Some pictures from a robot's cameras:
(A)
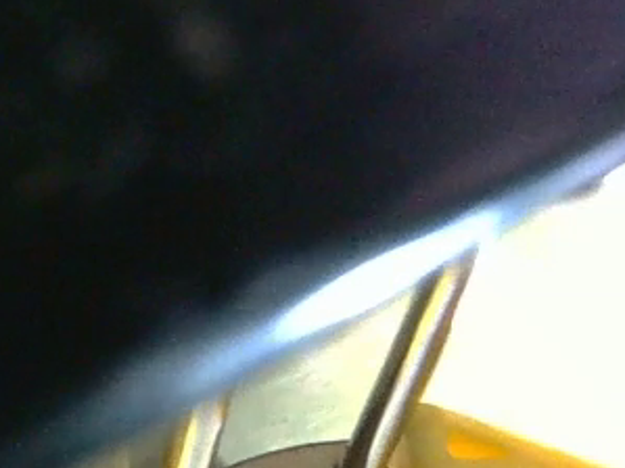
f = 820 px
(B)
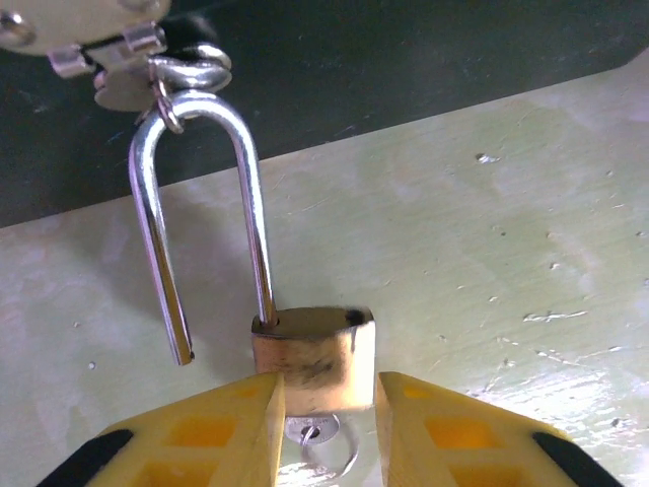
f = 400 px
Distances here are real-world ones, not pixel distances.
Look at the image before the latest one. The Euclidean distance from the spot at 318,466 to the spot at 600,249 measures 7 centimeters.
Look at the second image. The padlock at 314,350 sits 10 centimeters from the camera.
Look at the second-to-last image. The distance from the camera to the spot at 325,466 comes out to 9 centimeters.
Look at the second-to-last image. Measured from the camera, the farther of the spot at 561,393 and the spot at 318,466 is the spot at 561,393.
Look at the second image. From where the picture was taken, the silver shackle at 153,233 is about 7 centimeters away.
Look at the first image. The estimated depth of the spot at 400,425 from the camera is 9 centimeters.
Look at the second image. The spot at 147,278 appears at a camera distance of 12 centimeters.
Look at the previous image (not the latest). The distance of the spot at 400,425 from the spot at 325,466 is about 1 centimeter.
